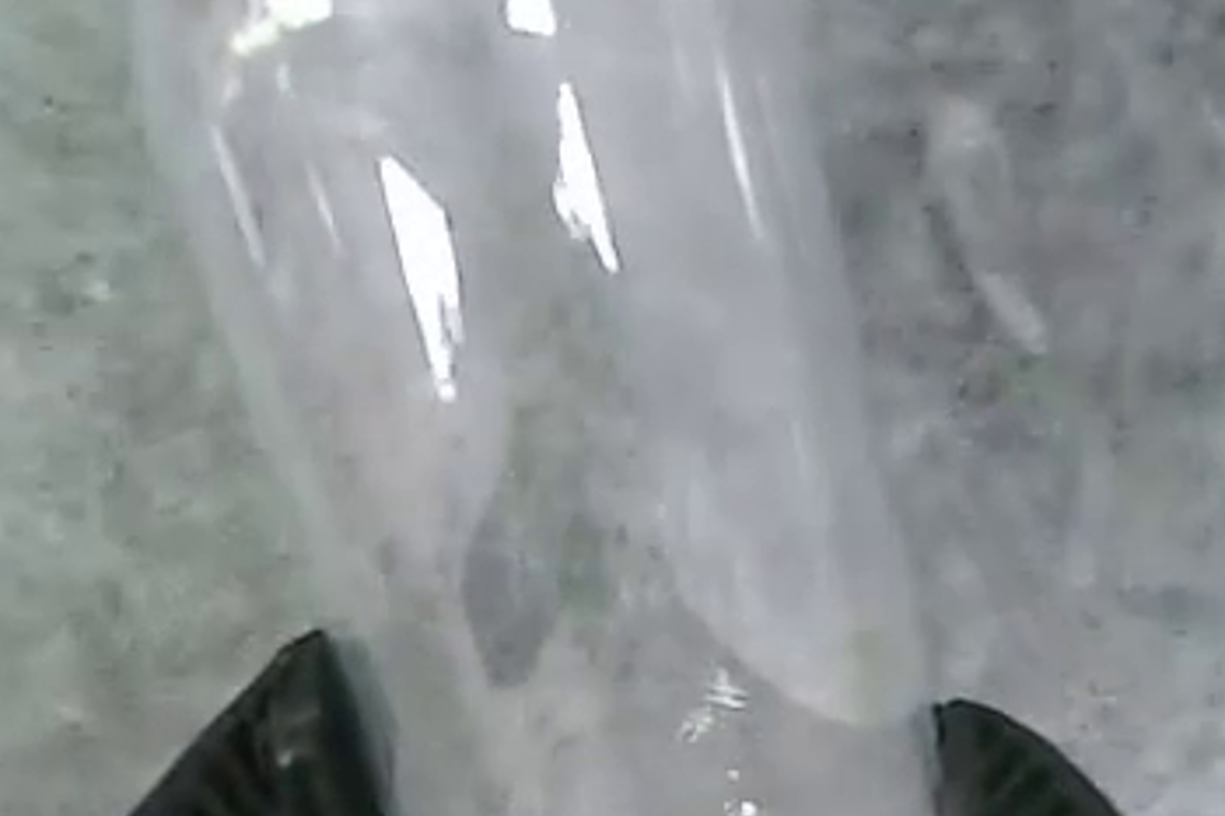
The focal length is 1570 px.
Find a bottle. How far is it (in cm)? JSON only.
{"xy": [477, 131], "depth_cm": 13.8}
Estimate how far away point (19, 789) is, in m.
0.166
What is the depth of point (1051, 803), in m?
0.114
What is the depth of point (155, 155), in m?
0.155
